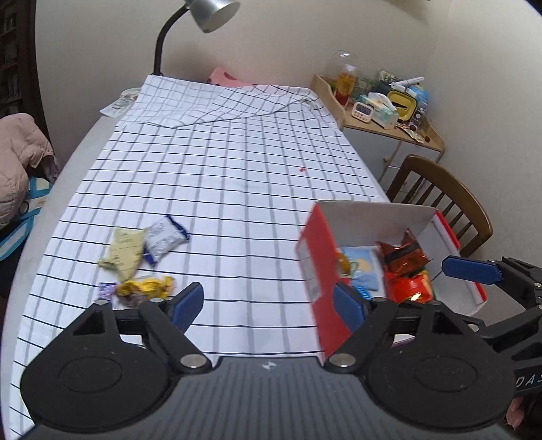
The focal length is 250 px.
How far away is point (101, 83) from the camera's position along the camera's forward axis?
2.521 feet

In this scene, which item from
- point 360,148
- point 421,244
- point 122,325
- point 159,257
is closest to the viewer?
point 122,325

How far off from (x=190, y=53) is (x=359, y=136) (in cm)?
73.1

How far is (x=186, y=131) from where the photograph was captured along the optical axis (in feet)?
1.998

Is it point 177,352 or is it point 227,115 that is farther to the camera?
point 227,115

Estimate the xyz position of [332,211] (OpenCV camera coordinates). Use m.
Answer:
(0.094, -0.022, 0.371)

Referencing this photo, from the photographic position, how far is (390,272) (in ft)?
1.338

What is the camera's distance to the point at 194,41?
0.761 meters

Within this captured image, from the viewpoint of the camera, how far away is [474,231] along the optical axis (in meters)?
0.744

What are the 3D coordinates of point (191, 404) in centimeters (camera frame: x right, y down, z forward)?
(-1.6, 3.8, 4.2)

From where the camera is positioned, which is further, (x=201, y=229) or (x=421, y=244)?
(x=421, y=244)

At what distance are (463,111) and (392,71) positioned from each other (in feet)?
1.288

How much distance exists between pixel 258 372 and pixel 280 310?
308 mm

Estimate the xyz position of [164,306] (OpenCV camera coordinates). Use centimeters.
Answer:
(-4.7, 3.6, 10.3)

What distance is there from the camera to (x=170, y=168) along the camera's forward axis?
1.648ft

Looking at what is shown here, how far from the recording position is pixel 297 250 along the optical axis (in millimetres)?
417

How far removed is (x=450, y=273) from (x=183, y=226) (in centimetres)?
38.5

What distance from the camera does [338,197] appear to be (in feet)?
1.795

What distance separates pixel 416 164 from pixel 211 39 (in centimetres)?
92.1

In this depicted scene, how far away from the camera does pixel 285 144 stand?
656 millimetres

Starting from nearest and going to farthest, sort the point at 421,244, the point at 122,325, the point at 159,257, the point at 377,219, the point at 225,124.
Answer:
1. the point at 122,325
2. the point at 159,257
3. the point at 377,219
4. the point at 421,244
5. the point at 225,124

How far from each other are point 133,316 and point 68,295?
0.317m
